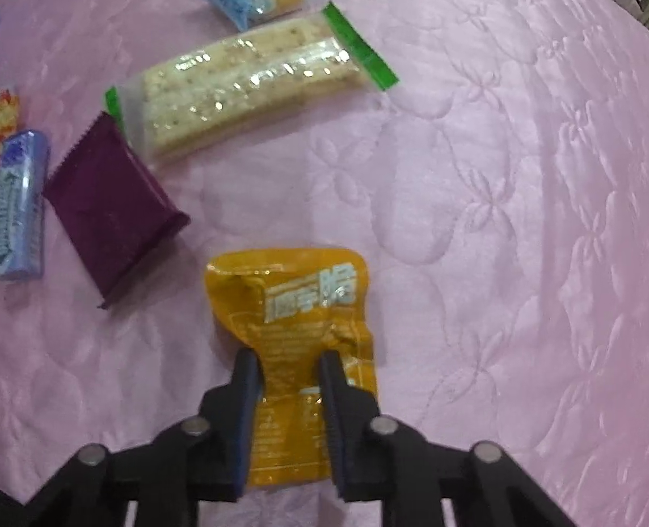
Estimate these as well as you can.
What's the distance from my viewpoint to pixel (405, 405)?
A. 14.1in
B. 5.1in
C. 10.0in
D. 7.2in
B.
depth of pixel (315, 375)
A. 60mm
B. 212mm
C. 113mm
C.
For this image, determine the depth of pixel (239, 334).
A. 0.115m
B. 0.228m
A.
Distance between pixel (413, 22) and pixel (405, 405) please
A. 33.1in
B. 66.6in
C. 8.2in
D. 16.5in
C.
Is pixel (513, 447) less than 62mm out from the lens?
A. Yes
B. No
B.
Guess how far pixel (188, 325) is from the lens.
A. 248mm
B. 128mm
B.
